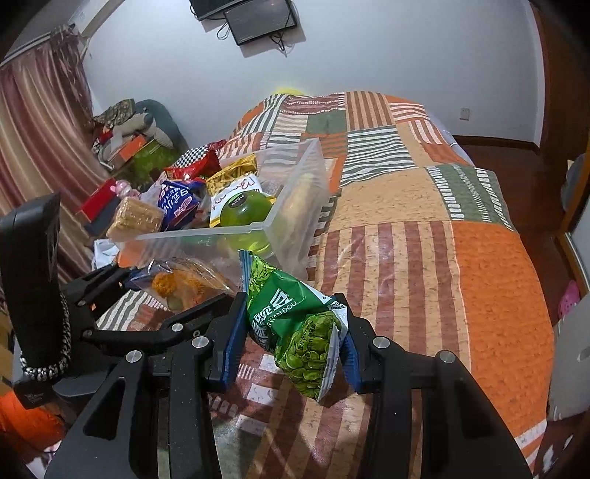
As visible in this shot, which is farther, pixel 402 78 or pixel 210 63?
pixel 210 63

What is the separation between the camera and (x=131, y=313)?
22.4cm

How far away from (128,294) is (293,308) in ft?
0.920

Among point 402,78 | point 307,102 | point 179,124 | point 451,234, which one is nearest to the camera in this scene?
point 451,234

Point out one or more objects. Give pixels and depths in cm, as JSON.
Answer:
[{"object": "green pea packet", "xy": [295, 320], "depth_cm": 9.4}, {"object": "cluttered chair", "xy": [137, 133], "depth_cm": 131.3}, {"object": "bin", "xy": [206, 232], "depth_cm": 15.8}]

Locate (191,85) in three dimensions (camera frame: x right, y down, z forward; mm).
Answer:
(-702, -1156, 1244)

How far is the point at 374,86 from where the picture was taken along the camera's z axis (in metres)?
1.118

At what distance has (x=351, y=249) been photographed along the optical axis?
19.0cm

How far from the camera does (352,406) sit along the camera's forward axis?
105 mm

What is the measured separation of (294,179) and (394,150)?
29.7cm

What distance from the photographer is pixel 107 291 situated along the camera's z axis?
0.423 feet

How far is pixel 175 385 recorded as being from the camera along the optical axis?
0.054 meters

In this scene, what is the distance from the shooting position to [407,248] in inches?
6.60

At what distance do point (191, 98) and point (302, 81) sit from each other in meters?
0.822

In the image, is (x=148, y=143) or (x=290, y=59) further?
(x=148, y=143)

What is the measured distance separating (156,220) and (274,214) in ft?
0.513

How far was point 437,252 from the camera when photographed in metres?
0.157

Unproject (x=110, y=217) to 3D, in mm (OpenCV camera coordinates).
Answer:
(-953, -148, 941)
